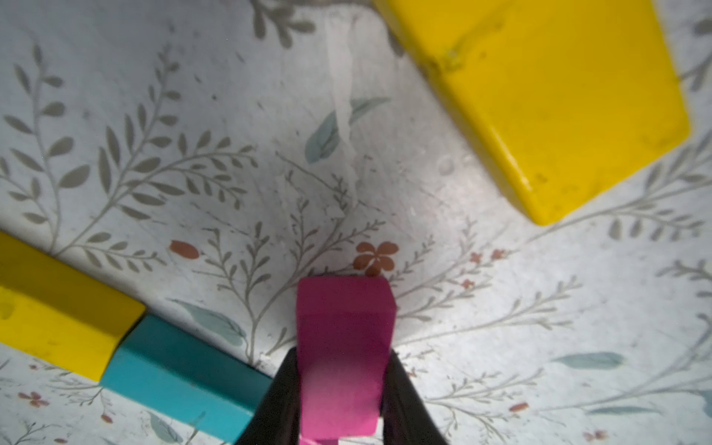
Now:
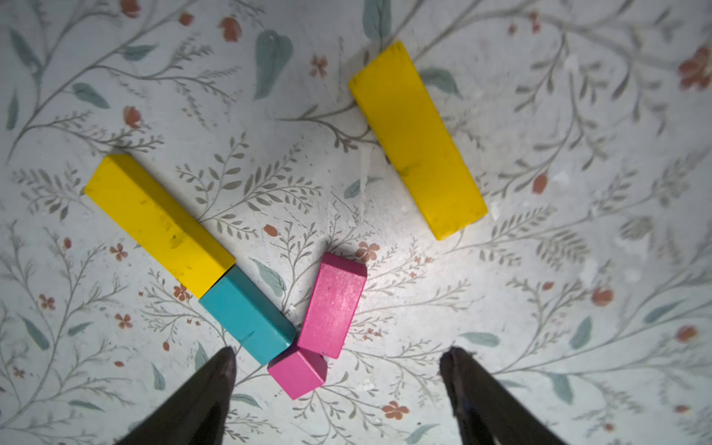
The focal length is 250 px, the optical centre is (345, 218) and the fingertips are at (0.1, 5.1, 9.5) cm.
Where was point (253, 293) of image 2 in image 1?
[184, 360]
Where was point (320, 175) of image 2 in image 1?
[244, 121]
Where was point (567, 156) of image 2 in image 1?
out of view
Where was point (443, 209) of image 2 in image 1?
[564, 151]
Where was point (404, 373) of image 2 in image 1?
[456, 414]
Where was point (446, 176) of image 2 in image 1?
[581, 43]
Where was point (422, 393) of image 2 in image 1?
[486, 431]
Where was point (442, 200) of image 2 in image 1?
[563, 126]
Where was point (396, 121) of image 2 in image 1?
out of view
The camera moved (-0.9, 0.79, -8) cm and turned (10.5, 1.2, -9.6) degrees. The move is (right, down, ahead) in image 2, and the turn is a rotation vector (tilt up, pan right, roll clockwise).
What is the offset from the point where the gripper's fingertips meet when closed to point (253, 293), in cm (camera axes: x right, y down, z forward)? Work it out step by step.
In image 1: (184, 360)
Lens distortion: small
With the camera's turn undone = (184, 360) rotated by (-10.5, -1.2, 9.6) degrees = (127, 396)
Shift in x = 127 - 253 = -126 px
Pixels from centre = 127 - 345 = -218 px
Depth = (focal length × move right - pixels from centre × move ahead) / shift = (250 × (-0.9) - (-218) × (-8)) / (-126) = (-225 - 1744) / (-126) = -1969 / (-126) = 15.6 cm
Right of the camera ≈ -5.8 cm
Down from the camera ≈ 4.4 cm
From the fingertips = (right, down, depth) - fingertips = (-5.8, 4.4, 15.6) - (0.1, 5.1, 9.5) = (-5.9, -0.7, 6.1) cm
Between the fingers? no
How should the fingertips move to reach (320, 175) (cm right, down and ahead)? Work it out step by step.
In image 1: (244, 121)
Lens distortion: small
With the camera's turn undone = (244, 121) rotated by (-10.5, -1.2, 9.6) degrees = (257, 155)
Shift in x = 257 - 320 = -63 px
Pixels from centre = 257 - 345 = -88 px
Depth = (focal length × move right - pixels from centre × move ahead) / shift = (250 × (-0.9) - (-88) × (-8)) / (-63) = (-225 - 704) / (-63) = -929 / (-63) = 14.7 cm
Right of the camera ≈ -1.5 cm
Down from the camera ≈ -2.3 cm
From the fingertips = (right, down, depth) - fingertips = (-1.5, -2.3, 14.7) - (0.1, 5.1, 9.5) = (-1.6, -7.4, 5.2) cm
Between the fingers? no
